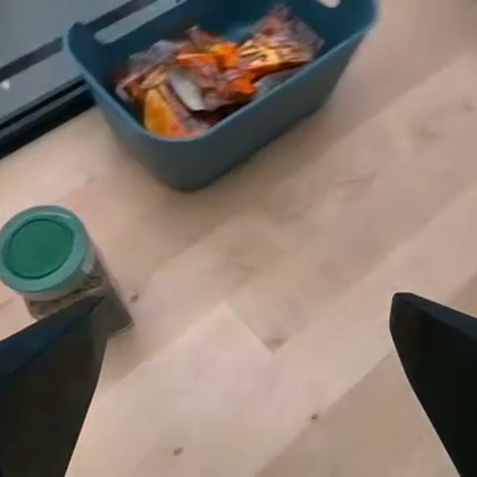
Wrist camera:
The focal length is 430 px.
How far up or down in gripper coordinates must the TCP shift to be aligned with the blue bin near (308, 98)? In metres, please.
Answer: up 0.047
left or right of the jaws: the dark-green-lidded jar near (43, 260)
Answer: left
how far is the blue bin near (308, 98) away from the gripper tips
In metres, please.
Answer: 0.262
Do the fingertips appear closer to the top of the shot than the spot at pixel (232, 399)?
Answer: yes
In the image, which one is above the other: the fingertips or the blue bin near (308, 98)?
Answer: the blue bin near (308, 98)
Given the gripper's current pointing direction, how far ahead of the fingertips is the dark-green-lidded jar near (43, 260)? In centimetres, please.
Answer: 8.6
